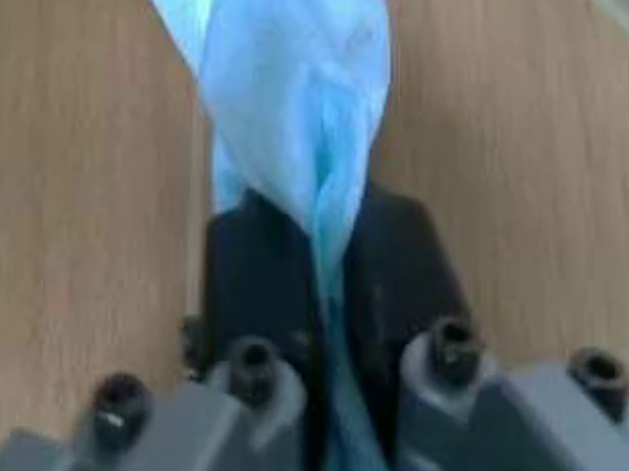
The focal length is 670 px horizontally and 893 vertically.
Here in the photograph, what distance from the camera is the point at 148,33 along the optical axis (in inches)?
5.63

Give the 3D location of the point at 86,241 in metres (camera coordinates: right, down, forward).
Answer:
(-0.048, 0.001, 0.133)

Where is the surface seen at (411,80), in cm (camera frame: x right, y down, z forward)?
(2.0, -2.5, 14.3)

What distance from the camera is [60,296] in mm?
130

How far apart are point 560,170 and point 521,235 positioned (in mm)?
14

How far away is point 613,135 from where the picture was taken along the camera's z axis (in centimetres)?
14.1

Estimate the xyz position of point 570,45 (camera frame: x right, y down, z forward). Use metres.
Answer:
(0.054, -0.031, 0.145)

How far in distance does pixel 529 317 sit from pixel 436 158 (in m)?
0.03

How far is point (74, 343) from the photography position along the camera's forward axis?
12.8cm

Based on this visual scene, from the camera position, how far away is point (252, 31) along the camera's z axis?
120mm

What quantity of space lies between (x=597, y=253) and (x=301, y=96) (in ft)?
0.21

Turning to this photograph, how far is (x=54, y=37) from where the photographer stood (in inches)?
5.60

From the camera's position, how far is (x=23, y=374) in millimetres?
126

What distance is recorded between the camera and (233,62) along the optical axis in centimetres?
12.1

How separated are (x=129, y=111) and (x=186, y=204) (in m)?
0.02

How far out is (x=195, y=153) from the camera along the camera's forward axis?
5.41 inches
